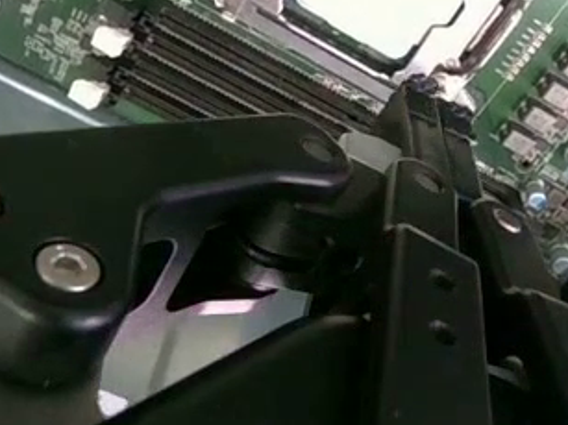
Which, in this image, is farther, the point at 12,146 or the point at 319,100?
the point at 319,100

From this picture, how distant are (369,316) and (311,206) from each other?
0.081ft

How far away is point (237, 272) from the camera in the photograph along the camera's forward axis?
0.109m

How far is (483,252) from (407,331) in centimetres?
3.7

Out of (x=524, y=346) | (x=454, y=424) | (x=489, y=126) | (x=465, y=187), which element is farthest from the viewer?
(x=489, y=126)

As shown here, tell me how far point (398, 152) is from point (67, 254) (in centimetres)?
7.4

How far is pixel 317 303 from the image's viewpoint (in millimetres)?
109

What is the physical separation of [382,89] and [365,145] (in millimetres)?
108

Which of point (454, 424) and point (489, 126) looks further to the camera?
point (489, 126)

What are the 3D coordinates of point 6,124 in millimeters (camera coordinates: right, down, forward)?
(-83, -27, 231)

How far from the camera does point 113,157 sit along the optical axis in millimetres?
91

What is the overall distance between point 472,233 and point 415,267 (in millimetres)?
30

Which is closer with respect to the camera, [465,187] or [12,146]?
[12,146]

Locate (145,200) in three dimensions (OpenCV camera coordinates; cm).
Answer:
(-1.6, -0.1, 8.7)

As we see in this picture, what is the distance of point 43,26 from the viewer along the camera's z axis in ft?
0.779

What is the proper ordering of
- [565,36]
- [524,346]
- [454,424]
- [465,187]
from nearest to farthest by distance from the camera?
[454,424], [524,346], [465,187], [565,36]

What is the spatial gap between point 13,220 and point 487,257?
6.7 cm

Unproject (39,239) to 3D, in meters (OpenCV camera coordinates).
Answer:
(-0.024, 0.003, 0.076)

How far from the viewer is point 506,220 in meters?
0.120

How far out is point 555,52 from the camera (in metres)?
0.220

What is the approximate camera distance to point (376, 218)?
0.109 metres

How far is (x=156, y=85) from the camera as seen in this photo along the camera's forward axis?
24.3 cm

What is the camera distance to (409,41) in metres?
0.216
